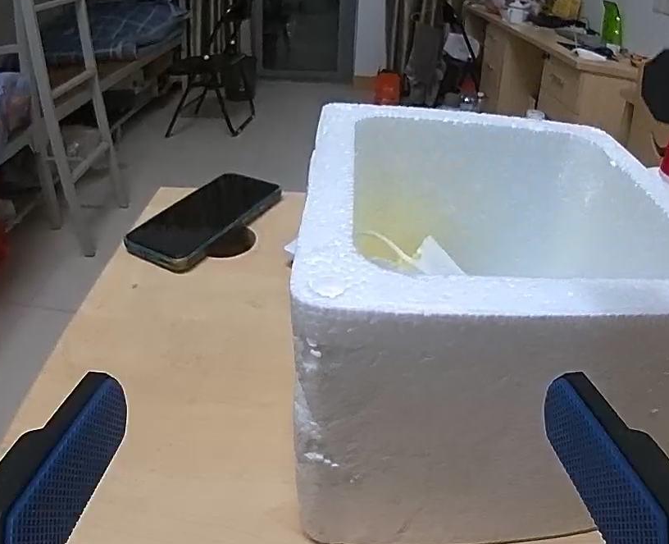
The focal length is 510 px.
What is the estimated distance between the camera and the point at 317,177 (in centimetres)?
19.7

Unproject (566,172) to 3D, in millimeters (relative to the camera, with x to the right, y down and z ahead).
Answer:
(137, -57, 273)

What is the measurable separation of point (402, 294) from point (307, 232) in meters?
0.042

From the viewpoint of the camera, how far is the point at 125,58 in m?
2.477

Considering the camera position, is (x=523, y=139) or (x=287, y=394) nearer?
(x=523, y=139)

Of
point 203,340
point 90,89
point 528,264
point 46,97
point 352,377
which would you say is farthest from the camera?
point 90,89

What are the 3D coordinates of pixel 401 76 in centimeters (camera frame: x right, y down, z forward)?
(45.5, -131.2, 321.5)

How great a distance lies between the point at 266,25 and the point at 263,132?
4.181 ft

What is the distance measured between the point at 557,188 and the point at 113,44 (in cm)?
286.7

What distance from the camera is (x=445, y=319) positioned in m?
0.135

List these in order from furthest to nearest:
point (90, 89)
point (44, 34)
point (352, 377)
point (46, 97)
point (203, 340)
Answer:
point (44, 34) > point (90, 89) > point (46, 97) > point (203, 340) > point (352, 377)

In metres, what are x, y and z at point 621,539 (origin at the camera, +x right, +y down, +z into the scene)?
(0.050, 0.049, 0.070)

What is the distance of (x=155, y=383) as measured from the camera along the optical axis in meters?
0.311

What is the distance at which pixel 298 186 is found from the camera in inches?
87.19

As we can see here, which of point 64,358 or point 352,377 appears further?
point 64,358

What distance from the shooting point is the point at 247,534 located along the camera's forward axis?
230mm

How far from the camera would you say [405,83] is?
322.4 cm

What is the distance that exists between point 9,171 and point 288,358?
7.147 ft

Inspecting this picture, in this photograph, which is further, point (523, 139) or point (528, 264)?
point (528, 264)

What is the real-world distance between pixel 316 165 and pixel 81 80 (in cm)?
174.0

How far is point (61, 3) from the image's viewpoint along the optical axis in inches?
54.51

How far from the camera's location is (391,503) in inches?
7.71

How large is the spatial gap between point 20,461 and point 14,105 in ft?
5.299
